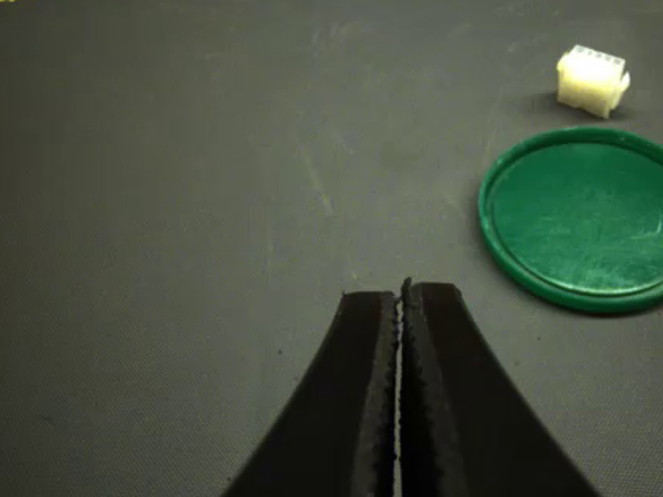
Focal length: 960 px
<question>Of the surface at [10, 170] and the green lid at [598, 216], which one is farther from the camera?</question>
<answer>The surface at [10, 170].</answer>
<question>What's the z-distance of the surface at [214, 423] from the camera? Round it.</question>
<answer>About 30 cm.</answer>
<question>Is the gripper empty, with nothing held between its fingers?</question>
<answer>Yes, the gripper isn't holding anything.</answer>
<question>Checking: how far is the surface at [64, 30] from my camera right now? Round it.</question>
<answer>About 46 cm.</answer>
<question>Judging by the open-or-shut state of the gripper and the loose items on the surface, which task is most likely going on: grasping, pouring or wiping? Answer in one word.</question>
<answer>Grasping</answer>
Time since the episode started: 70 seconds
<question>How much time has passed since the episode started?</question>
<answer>70 seconds have passed since the episode started.</answer>
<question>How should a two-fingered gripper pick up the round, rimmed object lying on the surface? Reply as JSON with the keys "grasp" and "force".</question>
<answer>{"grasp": "pinch the raised rim at one edge", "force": "gentle"}</answer>
